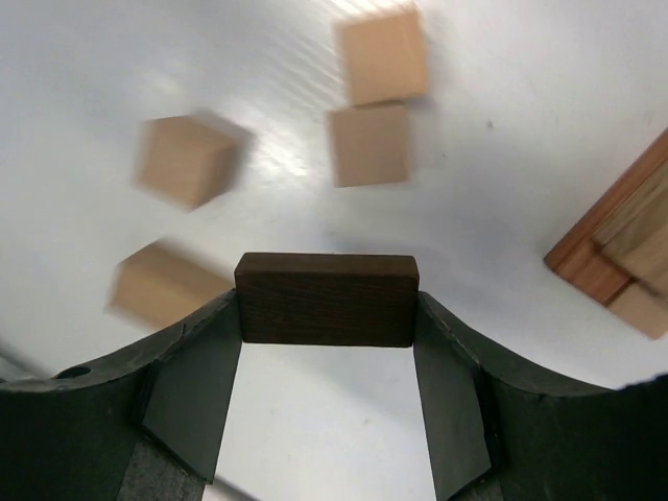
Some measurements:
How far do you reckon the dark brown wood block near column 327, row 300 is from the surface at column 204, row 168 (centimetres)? 8.3 cm.
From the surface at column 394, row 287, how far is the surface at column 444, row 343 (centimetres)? 3.4 cm.
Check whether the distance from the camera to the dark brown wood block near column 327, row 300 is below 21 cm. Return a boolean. True
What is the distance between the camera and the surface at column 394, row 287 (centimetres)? 12.9 cm.
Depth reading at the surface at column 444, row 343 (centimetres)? 9.8 cm.
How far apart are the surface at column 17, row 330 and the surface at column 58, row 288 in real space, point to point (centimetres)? 5.1 cm.
